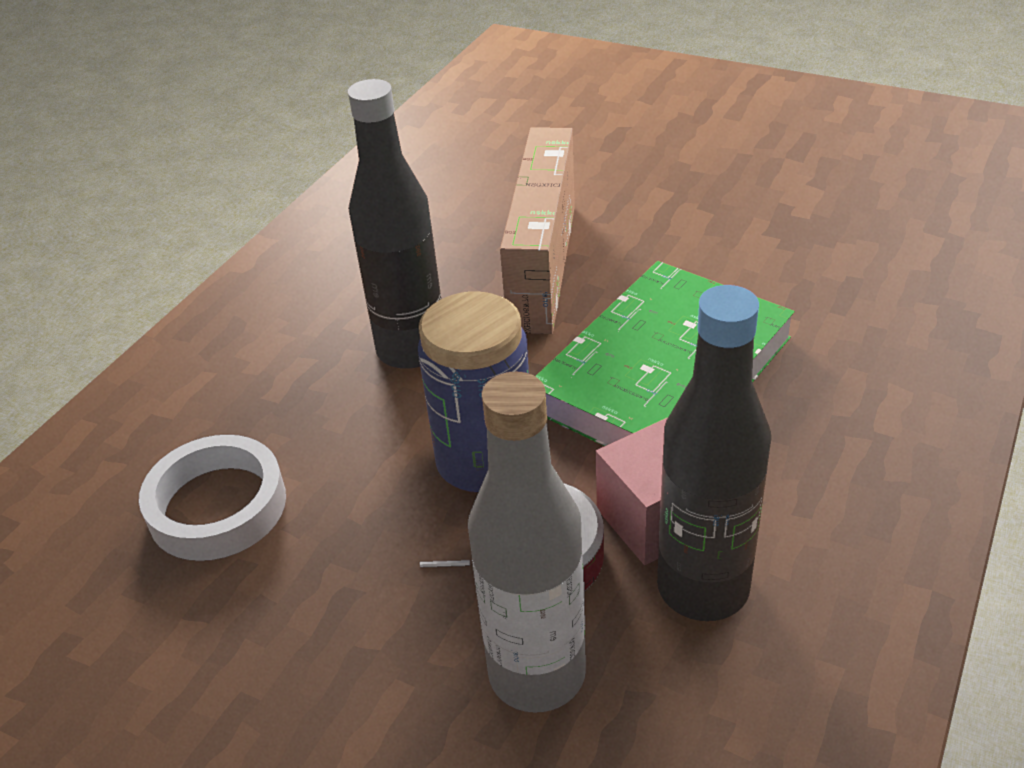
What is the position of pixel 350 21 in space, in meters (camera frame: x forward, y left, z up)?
(3.148, 0.467, 1.048)

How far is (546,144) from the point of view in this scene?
0.966 m

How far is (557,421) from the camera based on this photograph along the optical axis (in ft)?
2.711

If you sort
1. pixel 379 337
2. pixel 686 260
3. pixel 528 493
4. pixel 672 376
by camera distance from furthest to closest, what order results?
pixel 686 260 → pixel 379 337 → pixel 672 376 → pixel 528 493

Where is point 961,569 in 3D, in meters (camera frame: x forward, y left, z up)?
(0.704, -0.291, -0.120)

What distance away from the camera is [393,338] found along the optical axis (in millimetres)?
864

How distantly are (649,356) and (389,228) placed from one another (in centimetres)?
22.0

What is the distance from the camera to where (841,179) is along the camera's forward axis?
1.050m

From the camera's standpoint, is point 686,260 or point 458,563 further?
point 686,260

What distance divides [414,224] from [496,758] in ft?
1.249

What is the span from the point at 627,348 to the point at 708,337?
0.288m

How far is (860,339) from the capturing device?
87.6 cm

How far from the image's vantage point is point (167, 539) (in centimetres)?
74.1

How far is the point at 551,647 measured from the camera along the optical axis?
605mm

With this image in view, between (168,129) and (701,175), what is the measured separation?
201.3 cm

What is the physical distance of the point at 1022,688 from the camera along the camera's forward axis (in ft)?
4.733

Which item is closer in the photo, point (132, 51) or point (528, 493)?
point (528, 493)
